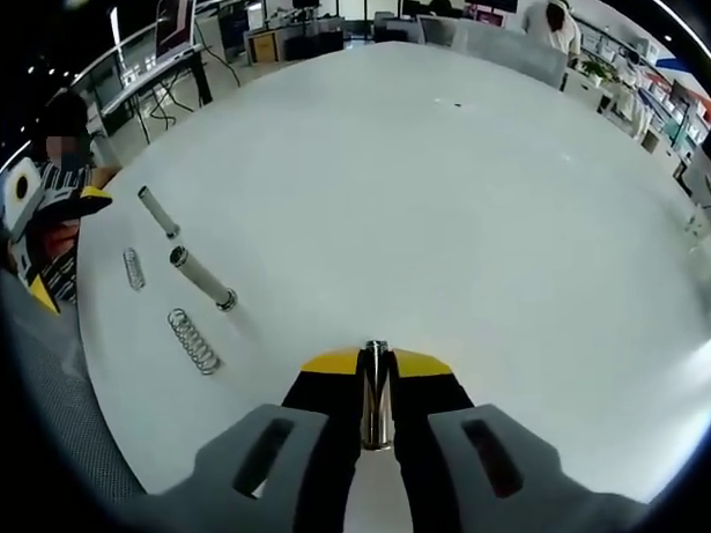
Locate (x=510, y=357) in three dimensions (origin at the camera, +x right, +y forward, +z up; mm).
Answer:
(97, 125, -60)

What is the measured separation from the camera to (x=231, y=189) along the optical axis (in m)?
0.234

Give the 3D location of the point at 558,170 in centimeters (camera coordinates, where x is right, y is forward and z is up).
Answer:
(29.6, 24.4, 13.6)

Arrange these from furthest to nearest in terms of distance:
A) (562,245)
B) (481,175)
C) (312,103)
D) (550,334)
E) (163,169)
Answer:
(312,103) → (163,169) → (481,175) → (562,245) → (550,334)

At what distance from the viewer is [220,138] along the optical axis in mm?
315

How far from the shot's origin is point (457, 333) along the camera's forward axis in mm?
139

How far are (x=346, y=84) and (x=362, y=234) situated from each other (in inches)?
15.72

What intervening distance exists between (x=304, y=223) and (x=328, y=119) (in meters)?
0.218

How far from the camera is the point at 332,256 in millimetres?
177

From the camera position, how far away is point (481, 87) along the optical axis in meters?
0.432

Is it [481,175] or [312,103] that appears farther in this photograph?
[312,103]

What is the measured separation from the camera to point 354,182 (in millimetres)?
225

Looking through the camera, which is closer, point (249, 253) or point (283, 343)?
point (283, 343)

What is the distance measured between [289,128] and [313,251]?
0.777 ft

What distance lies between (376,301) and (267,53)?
4.564 m

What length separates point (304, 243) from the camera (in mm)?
185

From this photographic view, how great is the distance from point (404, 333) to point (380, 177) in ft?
0.506

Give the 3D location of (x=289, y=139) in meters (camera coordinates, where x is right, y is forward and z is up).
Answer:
(-0.090, 0.289, 0.169)

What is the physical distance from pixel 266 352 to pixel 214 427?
65mm

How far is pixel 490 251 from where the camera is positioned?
0.172m

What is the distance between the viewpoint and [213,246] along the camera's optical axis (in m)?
0.188

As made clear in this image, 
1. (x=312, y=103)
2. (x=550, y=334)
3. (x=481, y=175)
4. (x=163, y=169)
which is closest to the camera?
(x=550, y=334)

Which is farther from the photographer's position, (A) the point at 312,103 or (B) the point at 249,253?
(A) the point at 312,103
